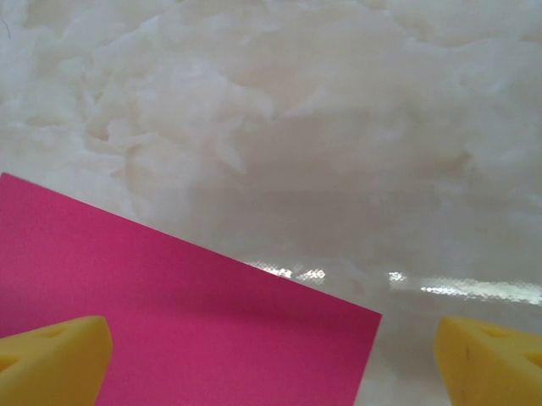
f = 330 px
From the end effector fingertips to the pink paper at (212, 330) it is 2 in.
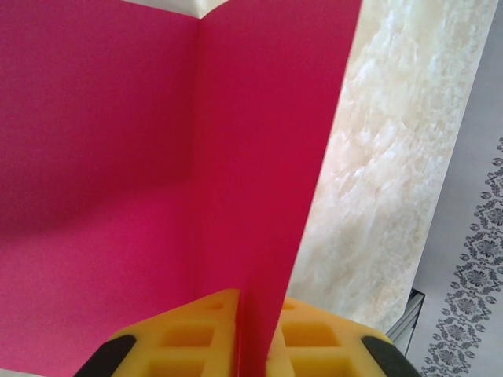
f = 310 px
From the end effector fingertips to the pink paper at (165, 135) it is 3 in.
